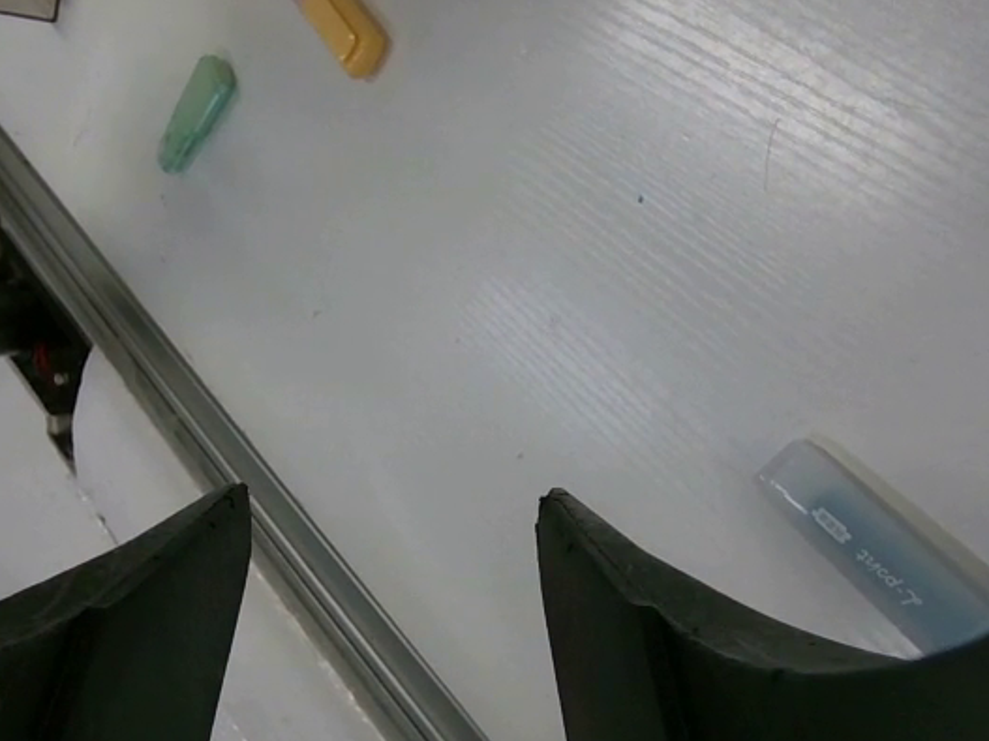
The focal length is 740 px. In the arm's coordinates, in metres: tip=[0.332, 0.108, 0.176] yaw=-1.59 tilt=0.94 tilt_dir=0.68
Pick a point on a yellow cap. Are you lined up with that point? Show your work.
Yellow cap: at (355, 38)
Where the gripper would land, going straight down: (699, 393)
Error right in the picture: about -0.160 m
Error up in the picture: about 0.145 m
Picture right, in the arm's axes = (cos(yaw), sin(yaw)) = (cos(-1.59), sin(-1.59)) = (-0.019, -1.000)
Picture up, in the arm's axes = (-sin(yaw), cos(yaw)) = (1.000, -0.019)
Move = error right * picture right + error up * picture up = -0.160 * (-0.019, -1.000) + 0.145 * (1.000, -0.019) = (0.148, 0.157) m
New position = tip + move = (0.332, 0.108) + (0.148, 0.157) = (0.480, 0.265) m
Length of the move = sqrt(0.148^2 + 0.157^2) = 0.216 m
Lined up (within 0.02 m)? 0.216 >= 0.02, so no
